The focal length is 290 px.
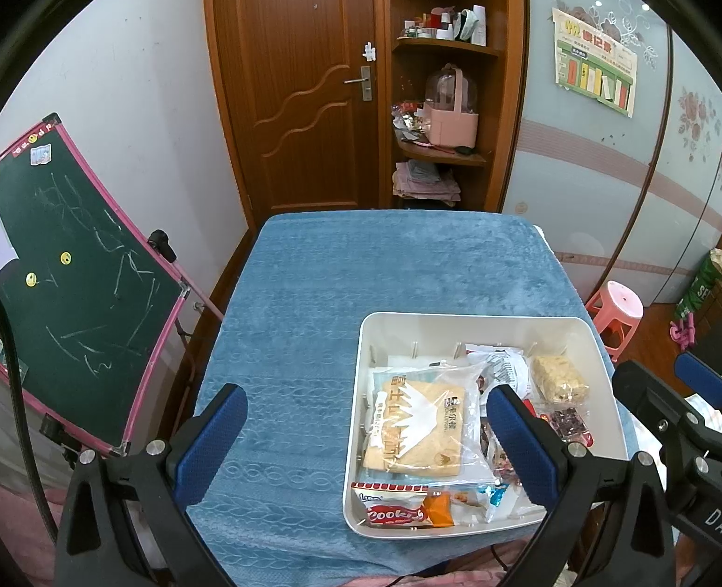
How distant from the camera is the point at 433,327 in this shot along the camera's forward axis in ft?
1.126

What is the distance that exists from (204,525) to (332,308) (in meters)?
0.377

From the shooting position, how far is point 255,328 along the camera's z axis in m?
0.437

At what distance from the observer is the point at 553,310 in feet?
1.420

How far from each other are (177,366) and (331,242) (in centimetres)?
93.4

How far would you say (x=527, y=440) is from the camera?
70 mm

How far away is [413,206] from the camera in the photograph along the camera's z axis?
1.212 meters

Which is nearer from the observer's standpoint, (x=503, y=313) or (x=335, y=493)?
(x=335, y=493)

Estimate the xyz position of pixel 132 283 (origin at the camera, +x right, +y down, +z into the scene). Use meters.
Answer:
(-0.556, -0.030, 0.535)

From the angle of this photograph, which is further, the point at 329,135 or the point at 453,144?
the point at 329,135

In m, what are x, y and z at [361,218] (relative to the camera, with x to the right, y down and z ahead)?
(0.000, -0.171, 0.643)

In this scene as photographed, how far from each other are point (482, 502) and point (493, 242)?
0.506 m

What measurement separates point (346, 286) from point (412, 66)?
1227mm

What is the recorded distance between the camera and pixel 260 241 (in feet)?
1.974

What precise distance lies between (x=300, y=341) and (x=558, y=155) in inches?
39.64

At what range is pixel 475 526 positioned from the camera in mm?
216

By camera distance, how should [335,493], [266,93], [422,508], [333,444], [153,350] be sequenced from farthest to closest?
[266,93]
[153,350]
[333,444]
[335,493]
[422,508]

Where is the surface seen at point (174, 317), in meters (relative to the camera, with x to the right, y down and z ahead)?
(-0.494, 0.057, 0.642)

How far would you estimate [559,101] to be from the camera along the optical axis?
1.961 ft

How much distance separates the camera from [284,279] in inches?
20.14

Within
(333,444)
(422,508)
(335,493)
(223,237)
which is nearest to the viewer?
(422,508)

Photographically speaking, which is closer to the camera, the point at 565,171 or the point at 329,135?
the point at 565,171

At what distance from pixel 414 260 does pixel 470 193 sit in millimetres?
701
